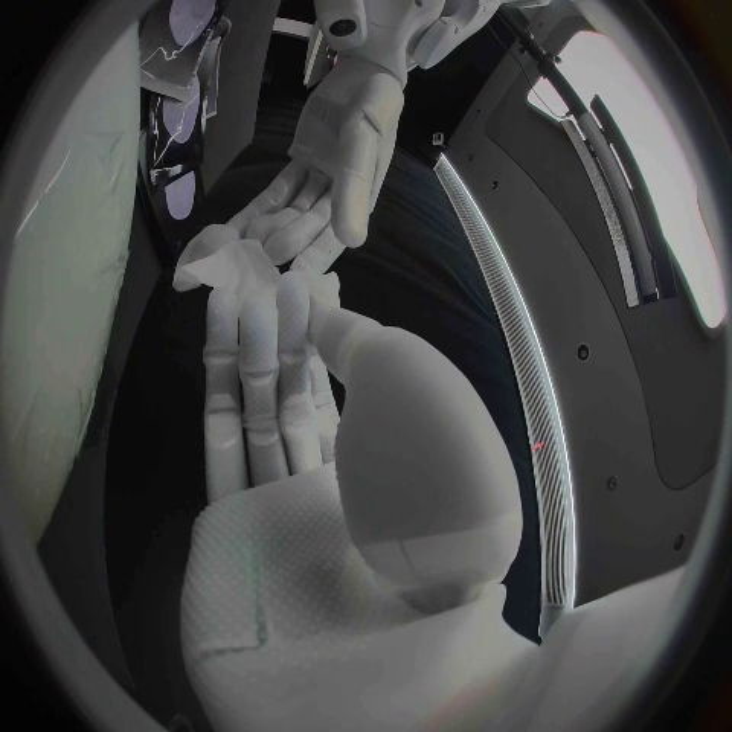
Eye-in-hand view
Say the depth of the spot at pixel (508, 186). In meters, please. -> Approximately 1.264 meters.
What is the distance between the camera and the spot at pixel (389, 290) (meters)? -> Approximately 0.848 meters.
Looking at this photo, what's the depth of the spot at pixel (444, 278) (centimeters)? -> Approximately 110.5 centimeters.
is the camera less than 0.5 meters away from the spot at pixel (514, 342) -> No.
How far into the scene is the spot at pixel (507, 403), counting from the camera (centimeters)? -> Approximately 97.8 centimeters.
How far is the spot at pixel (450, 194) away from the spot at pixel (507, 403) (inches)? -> Approximately 78.7 inches.
